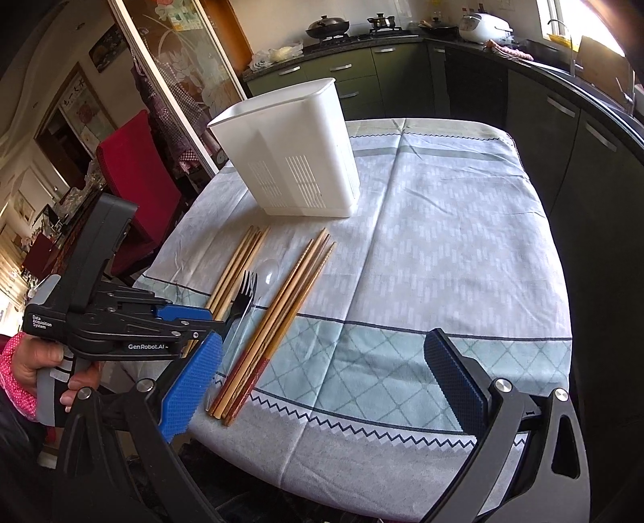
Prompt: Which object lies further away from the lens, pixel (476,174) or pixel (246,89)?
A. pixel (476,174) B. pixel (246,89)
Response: B. pixel (246,89)

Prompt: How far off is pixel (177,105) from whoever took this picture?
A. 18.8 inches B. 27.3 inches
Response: B. 27.3 inches

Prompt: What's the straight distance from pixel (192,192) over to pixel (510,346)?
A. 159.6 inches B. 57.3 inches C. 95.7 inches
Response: C. 95.7 inches

